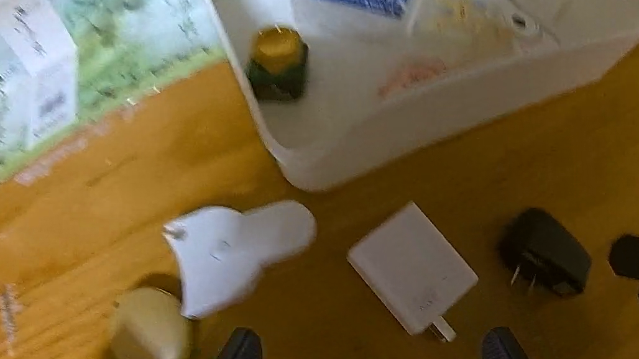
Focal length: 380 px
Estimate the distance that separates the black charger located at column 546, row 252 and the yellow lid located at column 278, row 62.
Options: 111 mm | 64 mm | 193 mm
193 mm
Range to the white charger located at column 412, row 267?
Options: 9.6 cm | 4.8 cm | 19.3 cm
19.3 cm
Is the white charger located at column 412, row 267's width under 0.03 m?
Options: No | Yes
No
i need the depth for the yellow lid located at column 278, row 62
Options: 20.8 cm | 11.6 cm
20.8 cm
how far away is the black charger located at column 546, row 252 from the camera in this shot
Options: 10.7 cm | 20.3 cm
20.3 cm
